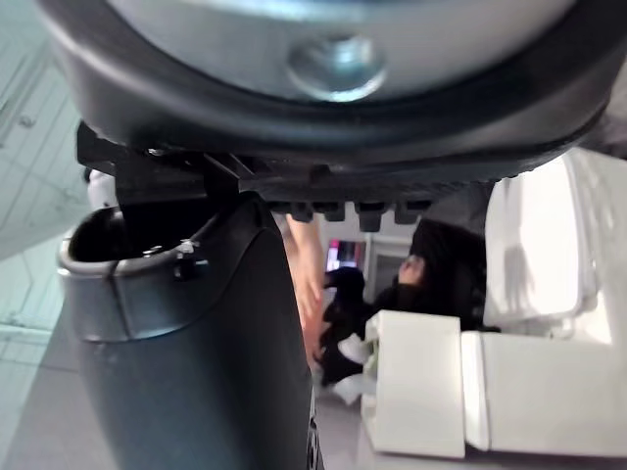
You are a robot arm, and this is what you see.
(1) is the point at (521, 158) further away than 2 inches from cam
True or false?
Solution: true
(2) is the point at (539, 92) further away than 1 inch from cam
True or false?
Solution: true
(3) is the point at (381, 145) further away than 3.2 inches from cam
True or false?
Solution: false
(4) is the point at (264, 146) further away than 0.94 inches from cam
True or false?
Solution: true
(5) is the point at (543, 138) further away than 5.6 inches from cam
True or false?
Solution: false
